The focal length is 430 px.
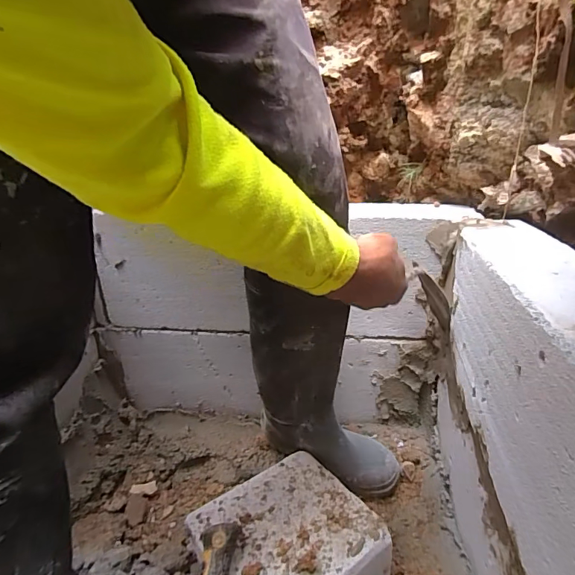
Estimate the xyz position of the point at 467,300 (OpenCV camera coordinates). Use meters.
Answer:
(0.221, 0.017, 0.497)

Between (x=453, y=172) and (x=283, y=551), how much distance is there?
0.574 m

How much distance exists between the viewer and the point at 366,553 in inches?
19.14

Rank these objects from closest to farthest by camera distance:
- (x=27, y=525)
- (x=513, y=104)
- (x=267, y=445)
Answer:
1. (x=27, y=525)
2. (x=513, y=104)
3. (x=267, y=445)

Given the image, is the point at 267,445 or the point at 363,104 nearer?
the point at 363,104

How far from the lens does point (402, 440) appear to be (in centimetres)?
70.7

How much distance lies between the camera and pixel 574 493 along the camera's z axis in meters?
0.234

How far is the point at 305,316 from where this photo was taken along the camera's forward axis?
1.802 feet

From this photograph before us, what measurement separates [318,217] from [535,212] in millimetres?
365

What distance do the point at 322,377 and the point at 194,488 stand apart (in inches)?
13.13

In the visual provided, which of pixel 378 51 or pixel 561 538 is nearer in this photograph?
pixel 561 538

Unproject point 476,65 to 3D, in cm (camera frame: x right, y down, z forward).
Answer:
(25.1, -29.1, 55.0)

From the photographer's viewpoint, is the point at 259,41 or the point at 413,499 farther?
the point at 413,499

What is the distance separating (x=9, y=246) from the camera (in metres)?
0.331

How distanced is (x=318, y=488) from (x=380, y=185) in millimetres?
493

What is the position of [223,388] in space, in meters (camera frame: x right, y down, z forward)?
(-0.110, 0.183, 0.777)

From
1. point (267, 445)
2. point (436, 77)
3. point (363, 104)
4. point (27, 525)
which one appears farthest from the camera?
point (267, 445)

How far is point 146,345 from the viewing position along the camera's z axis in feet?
2.540

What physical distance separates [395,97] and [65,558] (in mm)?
713

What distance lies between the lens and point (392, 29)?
2.031 ft

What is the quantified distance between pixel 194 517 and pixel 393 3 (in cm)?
75.0

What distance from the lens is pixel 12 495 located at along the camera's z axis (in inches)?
14.50

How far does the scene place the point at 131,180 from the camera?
251mm
